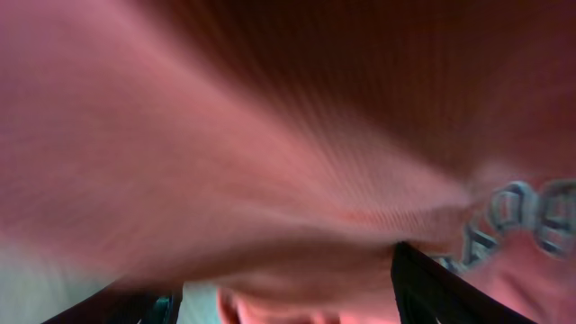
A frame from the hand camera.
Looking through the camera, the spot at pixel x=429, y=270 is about 7.3 cm away.
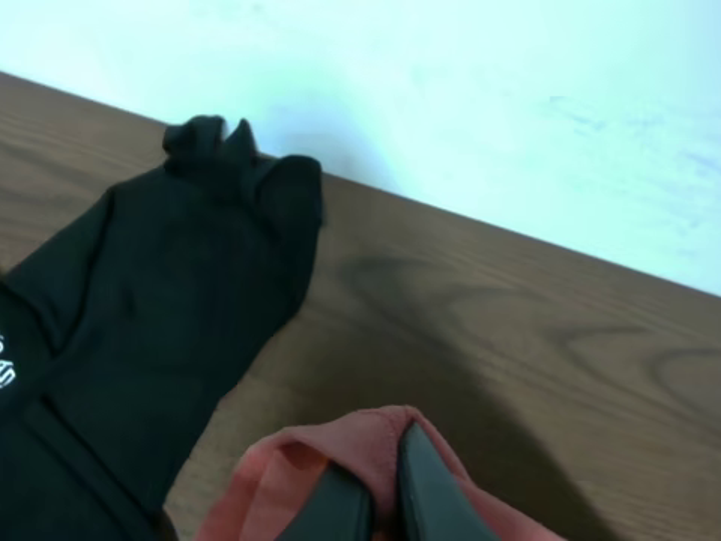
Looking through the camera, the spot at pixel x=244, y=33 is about 36.9 cm away.
